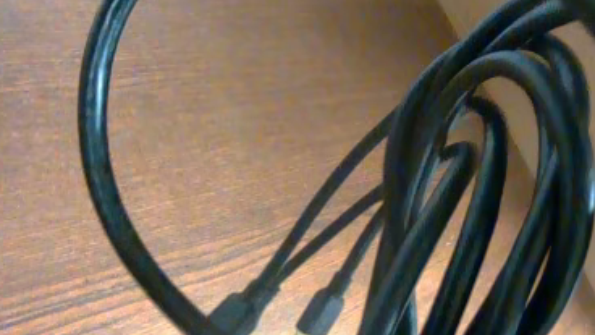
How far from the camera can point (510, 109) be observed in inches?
31.71

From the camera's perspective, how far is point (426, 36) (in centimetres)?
78.5

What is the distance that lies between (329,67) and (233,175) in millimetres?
214

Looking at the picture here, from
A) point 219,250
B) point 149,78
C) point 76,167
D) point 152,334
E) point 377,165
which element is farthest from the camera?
point 377,165

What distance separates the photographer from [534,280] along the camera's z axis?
95 mm

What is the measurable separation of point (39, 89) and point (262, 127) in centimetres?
19.6

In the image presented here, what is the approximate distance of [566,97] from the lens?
91mm

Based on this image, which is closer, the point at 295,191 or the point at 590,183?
the point at 590,183

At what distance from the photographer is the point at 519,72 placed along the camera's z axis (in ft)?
0.311

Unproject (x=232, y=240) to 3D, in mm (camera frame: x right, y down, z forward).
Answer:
(-54, 61, 436)

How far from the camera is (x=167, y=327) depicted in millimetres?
373

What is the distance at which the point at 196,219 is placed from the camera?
0.425m

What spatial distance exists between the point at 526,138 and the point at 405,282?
777 millimetres

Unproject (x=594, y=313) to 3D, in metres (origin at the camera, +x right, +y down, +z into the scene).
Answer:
(0.425, 0.208, 0.721)

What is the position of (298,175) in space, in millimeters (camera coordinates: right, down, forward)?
(1, 8, 511)

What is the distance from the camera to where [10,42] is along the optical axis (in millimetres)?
405

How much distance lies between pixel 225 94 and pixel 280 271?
177 mm

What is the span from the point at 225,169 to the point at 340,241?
0.131 meters

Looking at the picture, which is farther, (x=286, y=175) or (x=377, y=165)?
(x=377, y=165)

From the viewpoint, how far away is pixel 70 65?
424 millimetres

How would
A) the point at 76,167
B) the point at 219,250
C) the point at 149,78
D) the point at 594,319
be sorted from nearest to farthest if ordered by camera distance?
the point at 76,167, the point at 219,250, the point at 149,78, the point at 594,319

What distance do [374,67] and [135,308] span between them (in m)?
0.432

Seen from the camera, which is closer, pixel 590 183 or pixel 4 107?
pixel 590 183
